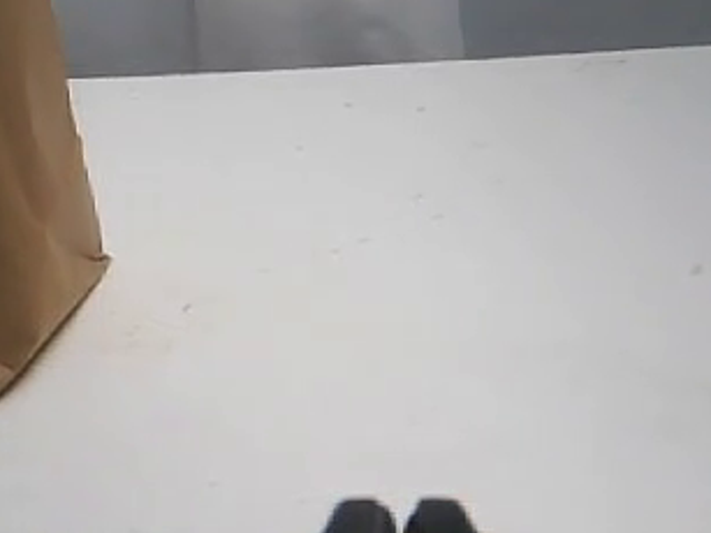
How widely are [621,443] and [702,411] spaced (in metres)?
0.035

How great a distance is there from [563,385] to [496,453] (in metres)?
0.046

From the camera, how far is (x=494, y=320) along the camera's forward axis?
0.458m

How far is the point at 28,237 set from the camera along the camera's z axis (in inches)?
16.75

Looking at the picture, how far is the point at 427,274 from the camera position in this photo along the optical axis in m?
0.489

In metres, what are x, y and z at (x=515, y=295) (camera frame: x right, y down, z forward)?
(0.066, 0.012, 0.471)

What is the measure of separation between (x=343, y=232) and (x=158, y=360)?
11.6cm

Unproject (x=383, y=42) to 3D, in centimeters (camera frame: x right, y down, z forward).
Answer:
(1.9, -14.9, 77.5)

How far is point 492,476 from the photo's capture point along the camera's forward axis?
0.381 m

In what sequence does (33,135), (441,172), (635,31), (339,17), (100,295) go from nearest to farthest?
(33,135) < (100,295) < (441,172) < (339,17) < (635,31)

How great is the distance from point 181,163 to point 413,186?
124 mm

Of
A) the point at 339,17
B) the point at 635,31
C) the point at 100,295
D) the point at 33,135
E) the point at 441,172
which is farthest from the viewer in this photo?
the point at 635,31

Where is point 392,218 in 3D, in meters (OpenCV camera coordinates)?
(0.017, -0.022, 0.533)

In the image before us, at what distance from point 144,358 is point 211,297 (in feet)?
0.153

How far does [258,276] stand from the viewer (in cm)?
49.7

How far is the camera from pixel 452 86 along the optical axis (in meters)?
0.657

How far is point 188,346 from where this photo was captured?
45.5cm

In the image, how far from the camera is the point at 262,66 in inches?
30.59

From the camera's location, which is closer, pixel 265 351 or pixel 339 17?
pixel 265 351

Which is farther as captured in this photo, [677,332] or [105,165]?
[105,165]

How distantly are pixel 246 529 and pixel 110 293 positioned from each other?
161 mm

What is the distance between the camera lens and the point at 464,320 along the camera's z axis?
45.9 centimetres
